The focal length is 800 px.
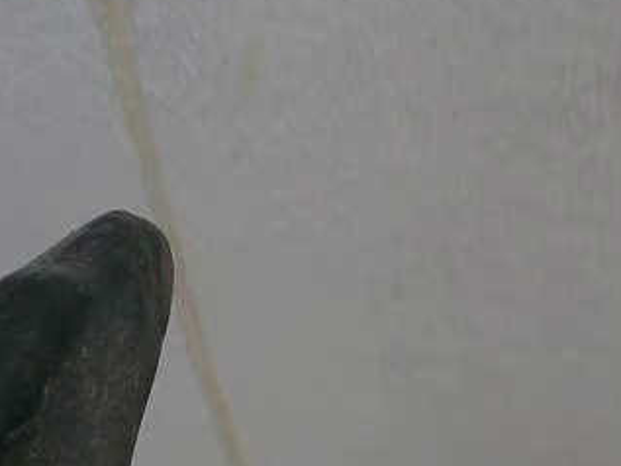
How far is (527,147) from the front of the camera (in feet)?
0.717

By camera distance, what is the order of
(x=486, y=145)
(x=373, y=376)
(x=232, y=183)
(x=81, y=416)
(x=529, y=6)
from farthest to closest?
1. (x=373, y=376)
2. (x=232, y=183)
3. (x=486, y=145)
4. (x=529, y=6)
5. (x=81, y=416)

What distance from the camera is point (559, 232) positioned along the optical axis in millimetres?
232

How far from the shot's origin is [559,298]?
245 millimetres

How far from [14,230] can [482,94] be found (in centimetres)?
17.0

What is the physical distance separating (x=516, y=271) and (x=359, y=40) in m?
0.088

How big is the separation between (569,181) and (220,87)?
10.5cm

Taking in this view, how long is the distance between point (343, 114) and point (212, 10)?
0.153ft

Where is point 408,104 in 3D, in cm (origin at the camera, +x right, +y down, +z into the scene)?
(2.8, -3.7, 22.1)

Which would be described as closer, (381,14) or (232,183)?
(381,14)

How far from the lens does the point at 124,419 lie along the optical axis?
0.279ft

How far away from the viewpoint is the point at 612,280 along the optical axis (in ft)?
0.776

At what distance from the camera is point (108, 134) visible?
0.823ft

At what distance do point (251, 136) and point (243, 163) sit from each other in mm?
10

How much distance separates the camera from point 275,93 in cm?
22.9

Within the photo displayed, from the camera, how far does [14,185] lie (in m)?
0.271

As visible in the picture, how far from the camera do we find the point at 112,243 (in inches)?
3.61

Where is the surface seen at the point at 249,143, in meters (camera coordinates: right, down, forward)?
(-0.018, -0.028, 0.241)

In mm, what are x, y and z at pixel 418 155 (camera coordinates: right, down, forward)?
(32, -23, 229)

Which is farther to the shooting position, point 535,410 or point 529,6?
point 535,410

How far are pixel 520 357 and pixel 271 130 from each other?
0.113 m

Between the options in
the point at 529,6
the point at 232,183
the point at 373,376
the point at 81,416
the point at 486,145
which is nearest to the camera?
the point at 81,416
